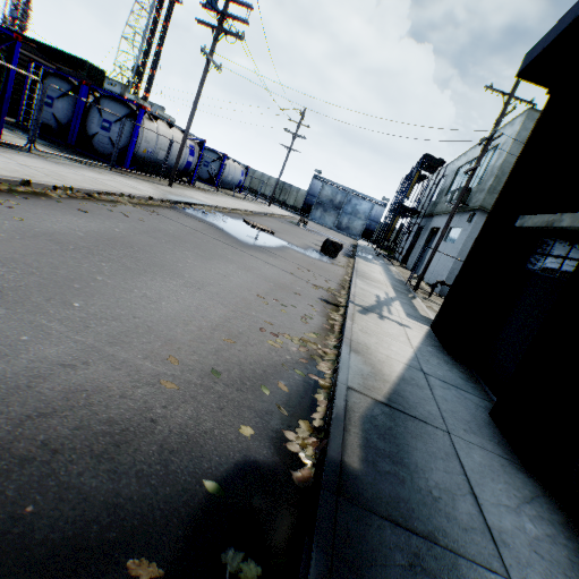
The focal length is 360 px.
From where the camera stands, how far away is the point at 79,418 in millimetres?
2752

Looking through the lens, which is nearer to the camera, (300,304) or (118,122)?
(300,304)

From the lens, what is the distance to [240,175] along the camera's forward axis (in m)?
36.8

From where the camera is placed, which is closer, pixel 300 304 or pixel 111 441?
pixel 111 441

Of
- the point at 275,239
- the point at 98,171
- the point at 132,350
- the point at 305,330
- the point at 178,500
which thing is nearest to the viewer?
the point at 178,500

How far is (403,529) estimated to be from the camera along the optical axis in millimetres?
2623

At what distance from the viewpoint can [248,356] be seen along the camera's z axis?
4716mm

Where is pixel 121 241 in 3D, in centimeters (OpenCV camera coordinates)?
(-329, -94, 726)

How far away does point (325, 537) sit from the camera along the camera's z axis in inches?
91.1

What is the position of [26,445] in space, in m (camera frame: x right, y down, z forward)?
(-1.67, 1.00, 2.39)

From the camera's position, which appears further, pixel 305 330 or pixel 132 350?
pixel 305 330

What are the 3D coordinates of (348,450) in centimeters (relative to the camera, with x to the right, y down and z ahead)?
(54, 145, 327)

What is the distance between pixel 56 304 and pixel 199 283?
108 inches

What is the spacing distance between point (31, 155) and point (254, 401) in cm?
1173

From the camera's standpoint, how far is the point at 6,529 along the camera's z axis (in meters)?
1.91

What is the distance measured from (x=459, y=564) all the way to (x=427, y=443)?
1476 mm

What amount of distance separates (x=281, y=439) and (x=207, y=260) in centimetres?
580

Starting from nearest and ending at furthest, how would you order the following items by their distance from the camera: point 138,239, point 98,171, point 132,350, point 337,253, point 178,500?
point 178,500, point 132,350, point 138,239, point 98,171, point 337,253

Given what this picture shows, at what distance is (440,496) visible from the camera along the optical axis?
3.14 metres

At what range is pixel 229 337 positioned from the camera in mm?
5042

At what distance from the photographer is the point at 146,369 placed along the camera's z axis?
3.62 m

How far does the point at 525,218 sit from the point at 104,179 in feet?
40.6

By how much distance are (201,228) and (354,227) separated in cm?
4372
